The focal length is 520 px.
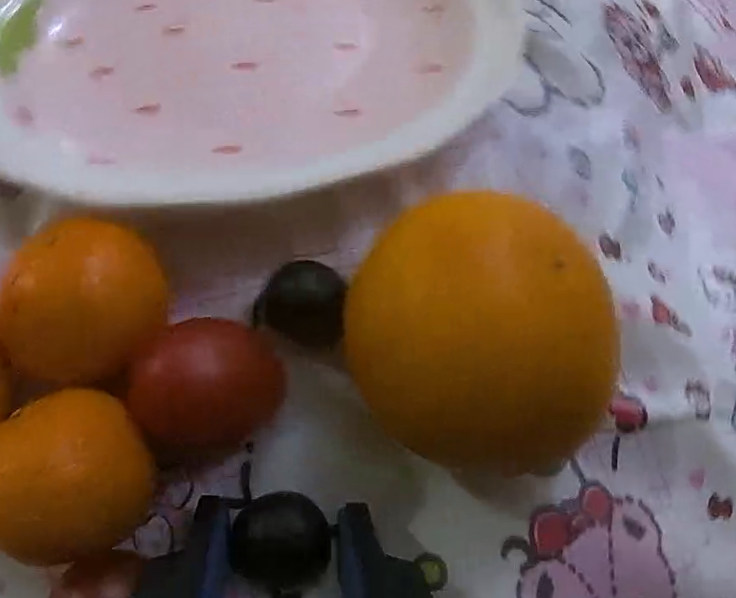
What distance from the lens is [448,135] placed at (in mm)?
131

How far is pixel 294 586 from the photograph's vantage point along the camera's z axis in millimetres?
103

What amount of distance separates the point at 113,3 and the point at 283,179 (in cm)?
13.7

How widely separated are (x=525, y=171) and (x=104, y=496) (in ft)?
0.466

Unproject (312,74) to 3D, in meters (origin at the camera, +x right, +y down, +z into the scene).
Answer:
(-0.016, -0.078, 0.168)

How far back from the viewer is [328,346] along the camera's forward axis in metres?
0.129

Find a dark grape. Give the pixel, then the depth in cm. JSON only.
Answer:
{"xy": [280, 540], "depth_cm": 10.0}

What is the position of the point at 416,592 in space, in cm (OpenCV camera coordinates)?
(1.0, 5.0, 8.0)

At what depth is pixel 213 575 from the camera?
3.27 inches

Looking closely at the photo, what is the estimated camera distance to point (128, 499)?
9.1 cm

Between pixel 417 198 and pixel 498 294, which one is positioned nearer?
pixel 498 294

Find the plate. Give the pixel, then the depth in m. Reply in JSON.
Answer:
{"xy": [491, 19], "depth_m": 0.166}

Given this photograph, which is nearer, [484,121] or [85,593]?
[85,593]

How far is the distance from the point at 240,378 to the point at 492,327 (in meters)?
0.051

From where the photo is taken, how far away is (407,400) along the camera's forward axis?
0.097 metres

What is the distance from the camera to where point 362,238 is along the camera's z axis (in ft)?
0.473

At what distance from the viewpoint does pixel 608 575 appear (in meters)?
0.108

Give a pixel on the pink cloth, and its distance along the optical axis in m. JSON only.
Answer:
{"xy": [702, 435], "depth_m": 0.122}

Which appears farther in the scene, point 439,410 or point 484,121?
point 484,121

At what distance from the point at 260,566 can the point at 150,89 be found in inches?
5.94
